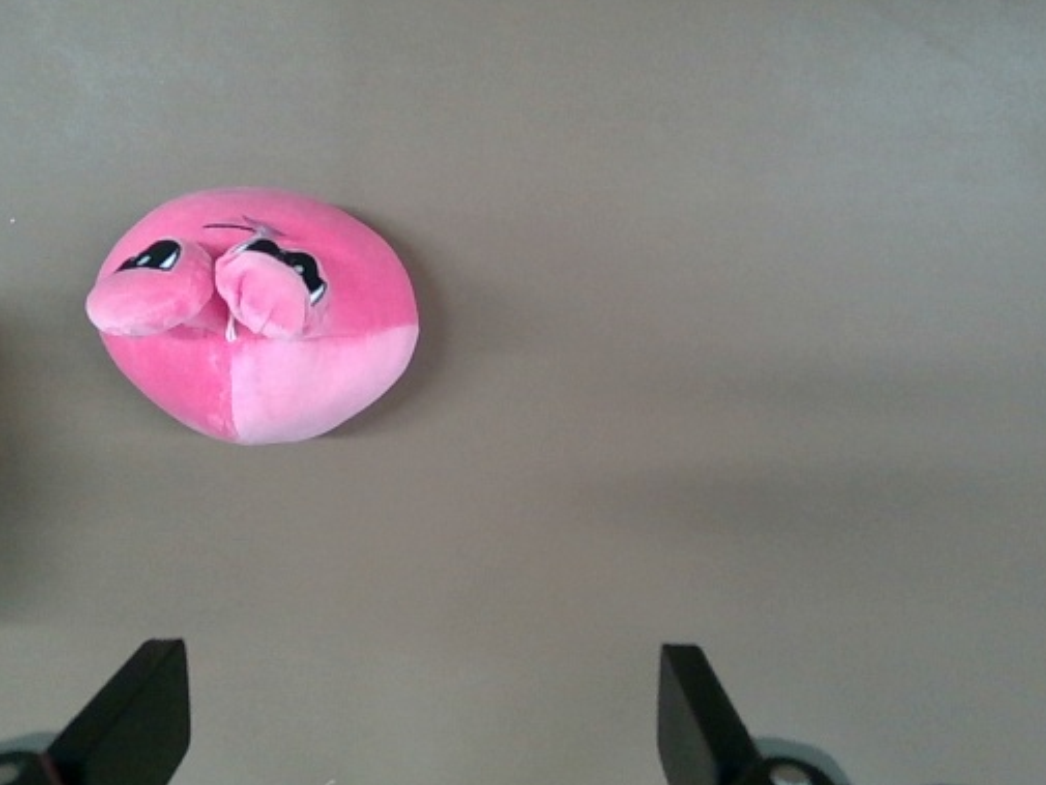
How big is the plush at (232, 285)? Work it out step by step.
Physical size ≈ 15.9 cm
Edges: (156, 209), (358, 411)
Size in the image = sqrt((358 - 156)^2 + (411 - 209)^2) = 286 px
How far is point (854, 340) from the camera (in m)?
0.564
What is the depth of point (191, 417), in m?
0.443
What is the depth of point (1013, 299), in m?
0.559
